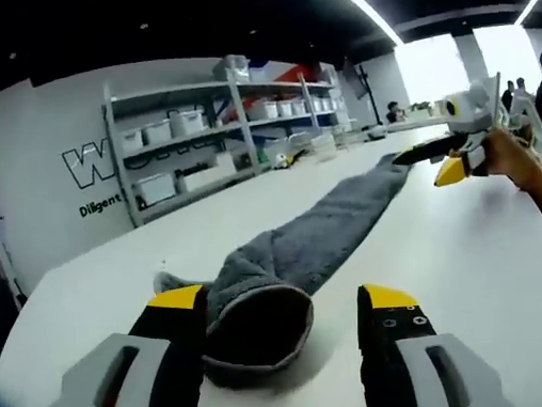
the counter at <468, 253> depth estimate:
17 centimetres
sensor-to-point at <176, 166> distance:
267 centimetres
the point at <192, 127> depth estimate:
219 centimetres
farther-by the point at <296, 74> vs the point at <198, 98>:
162 centimetres
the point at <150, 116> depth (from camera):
240 centimetres
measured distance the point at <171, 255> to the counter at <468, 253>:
51 centimetres
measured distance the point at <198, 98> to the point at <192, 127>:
83 centimetres
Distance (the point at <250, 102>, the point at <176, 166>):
169 centimetres
